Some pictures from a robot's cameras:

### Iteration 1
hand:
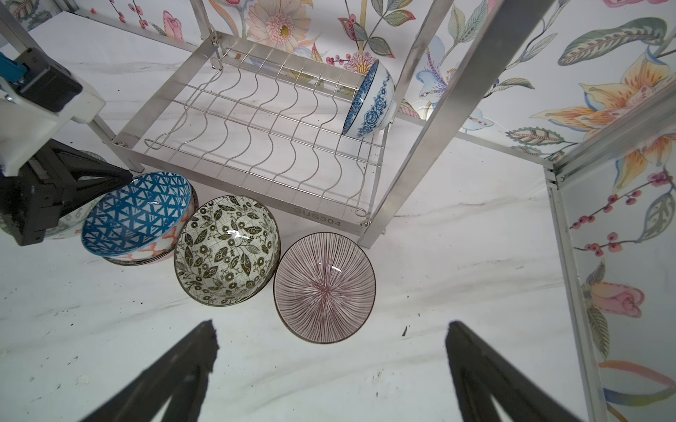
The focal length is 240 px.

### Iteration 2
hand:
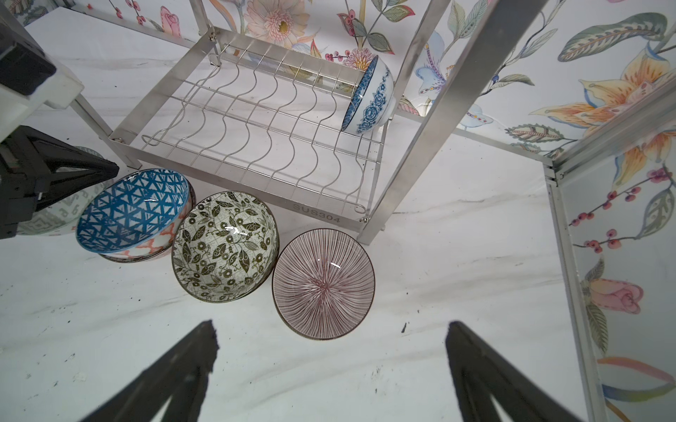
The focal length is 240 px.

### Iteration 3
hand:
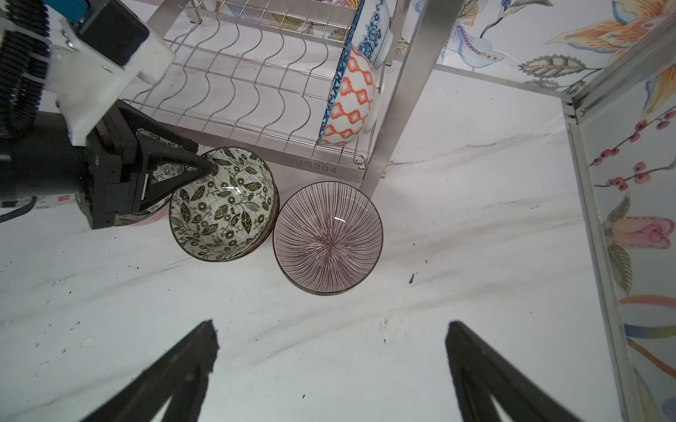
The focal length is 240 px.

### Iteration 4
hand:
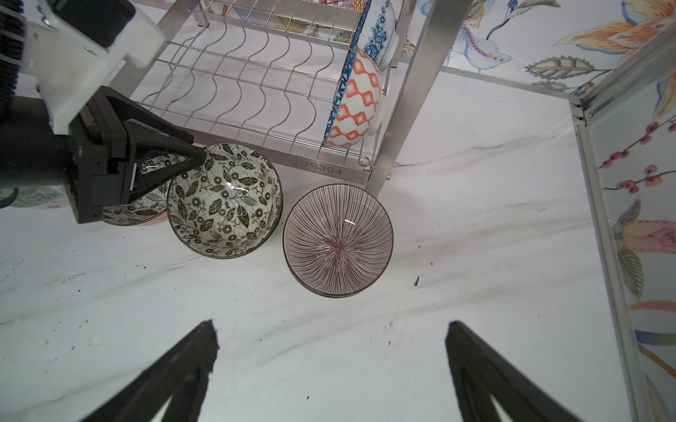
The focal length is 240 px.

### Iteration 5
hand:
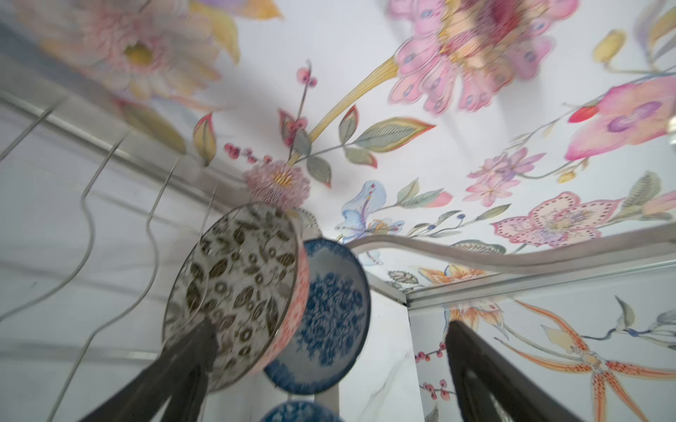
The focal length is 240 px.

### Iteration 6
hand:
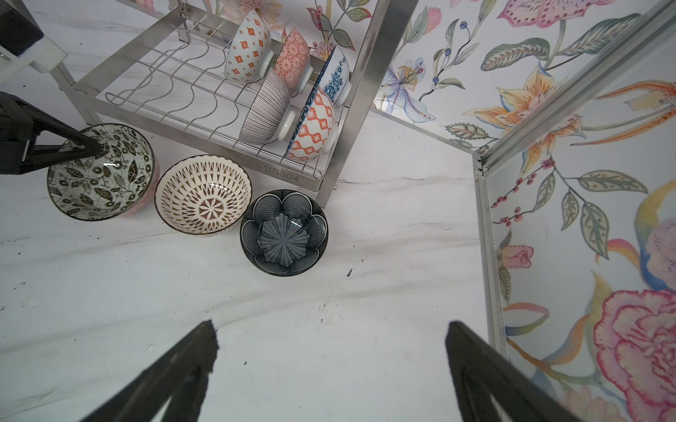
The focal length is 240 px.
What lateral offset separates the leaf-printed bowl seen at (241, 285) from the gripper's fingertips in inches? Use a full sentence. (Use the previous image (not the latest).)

The lateral shift required before the jaws line up with the leaf-printed bowl seen at (241, 285) is 2.9 in to the left.

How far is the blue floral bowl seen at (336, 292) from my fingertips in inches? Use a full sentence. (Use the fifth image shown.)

Measured from the fingertips, the blue floral bowl seen at (336, 292) is 6.1 in away.

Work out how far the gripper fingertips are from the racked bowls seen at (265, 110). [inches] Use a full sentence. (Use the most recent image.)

The gap from the gripper tips to the racked bowls seen at (265, 110) is around 11.7 in.

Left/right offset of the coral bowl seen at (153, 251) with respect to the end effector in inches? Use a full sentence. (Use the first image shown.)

For the fingers to line up with the coral bowl seen at (153, 251), the hand should shift 7.6 in to the left.

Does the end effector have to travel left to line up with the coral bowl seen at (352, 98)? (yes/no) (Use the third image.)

no

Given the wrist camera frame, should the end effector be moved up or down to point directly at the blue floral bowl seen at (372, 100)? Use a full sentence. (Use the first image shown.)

Aiming the end effector at the blue floral bowl seen at (372, 100) requires, in the camera image, a move up.

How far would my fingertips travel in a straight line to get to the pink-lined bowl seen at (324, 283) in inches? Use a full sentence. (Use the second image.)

The pink-lined bowl seen at (324, 283) lies roughly 8.4 in from the fingertips.

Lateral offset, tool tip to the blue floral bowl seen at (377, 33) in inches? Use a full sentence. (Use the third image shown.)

In the left-right direction, the blue floral bowl seen at (377, 33) is displaced from the claw by 2.6 in to the right.

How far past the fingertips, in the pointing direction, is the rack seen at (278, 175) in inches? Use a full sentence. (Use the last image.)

The rack seen at (278, 175) lies ahead of the gripper tips, along the gripper axis, by 10.7 in.

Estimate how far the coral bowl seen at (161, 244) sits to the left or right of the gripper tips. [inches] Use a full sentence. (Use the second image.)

To line the gripper up with the coral bowl seen at (161, 244), it needs to move 7.3 in to the left.

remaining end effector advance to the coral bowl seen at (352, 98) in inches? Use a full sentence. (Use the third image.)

The along-axis distance from the fingertips to the coral bowl seen at (352, 98) works out to 7.9 in.

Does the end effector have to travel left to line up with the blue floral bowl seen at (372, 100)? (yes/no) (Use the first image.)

no

